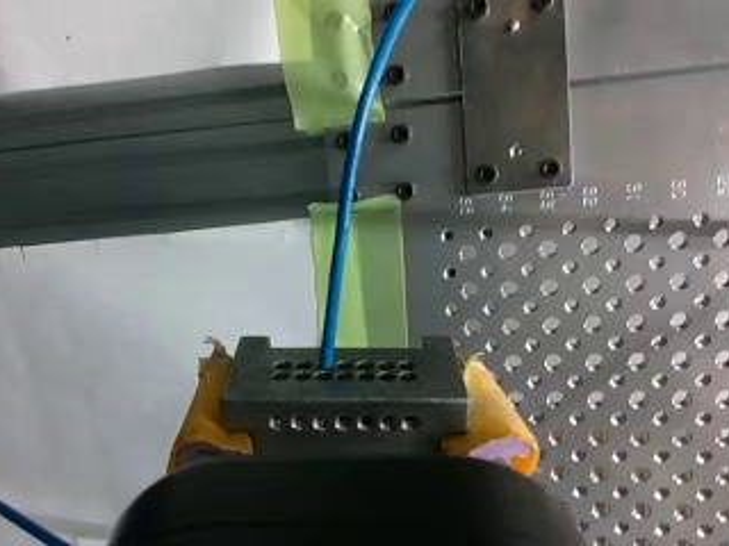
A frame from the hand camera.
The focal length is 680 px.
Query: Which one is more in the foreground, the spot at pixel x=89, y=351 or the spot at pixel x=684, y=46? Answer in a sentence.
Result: The spot at pixel x=684, y=46 is the nearer one.
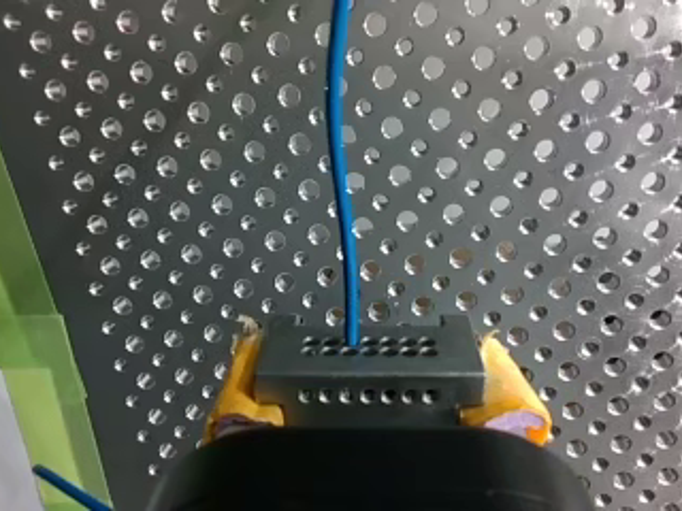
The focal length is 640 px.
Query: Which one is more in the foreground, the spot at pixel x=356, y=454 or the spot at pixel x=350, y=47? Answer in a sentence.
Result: The spot at pixel x=356, y=454 is the nearer one.
